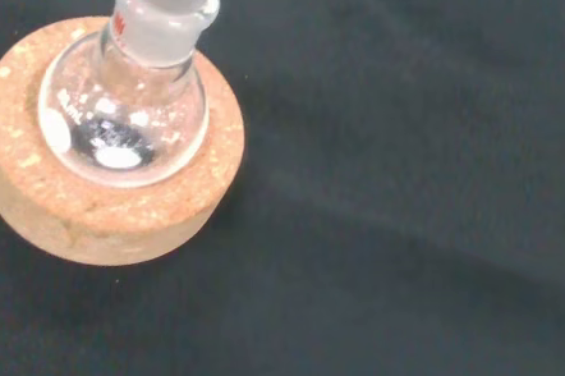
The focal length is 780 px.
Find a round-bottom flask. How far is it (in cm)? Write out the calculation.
Position in the image: (122, 100)
Endpoints: (85, 36), (208, 119)
Size in the image = √((208 - 85)² + (119 - 36)²) = 148 px
Physical size ≈ 4.3 cm
Depth = focal length · physical size / size in the image = 780 · 4.3 / 148 = 22.7 cm
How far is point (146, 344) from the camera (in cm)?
24.4
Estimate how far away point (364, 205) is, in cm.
30.7
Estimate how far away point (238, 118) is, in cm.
26.4
